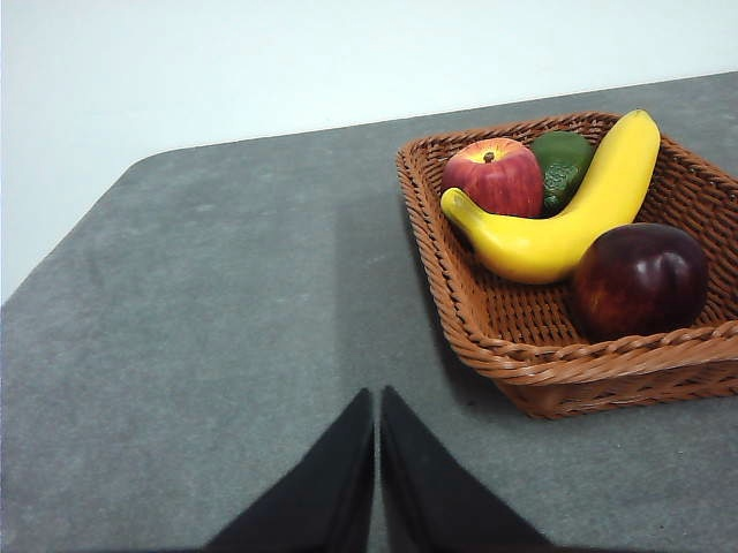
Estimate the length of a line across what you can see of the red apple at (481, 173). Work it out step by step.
Actual size ~ 6.6 cm
Opposite edges: (444, 168), (542, 181)
Size in pixels = sqrt((542 - 444)**2 + (181 - 168)**2) = 99 px
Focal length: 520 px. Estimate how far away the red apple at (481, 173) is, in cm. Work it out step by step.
Depth = focal length * actual size / size in pixels = 520 * 6.6 / 99 = 34.7 cm
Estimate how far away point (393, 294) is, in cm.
36.3
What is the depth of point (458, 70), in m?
0.675
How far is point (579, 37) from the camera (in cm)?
66.7
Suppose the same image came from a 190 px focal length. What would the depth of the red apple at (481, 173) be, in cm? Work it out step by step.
Depth = focal length * actual size / size in pixels = 190 * 6.6 / 99 = 12.7 cm
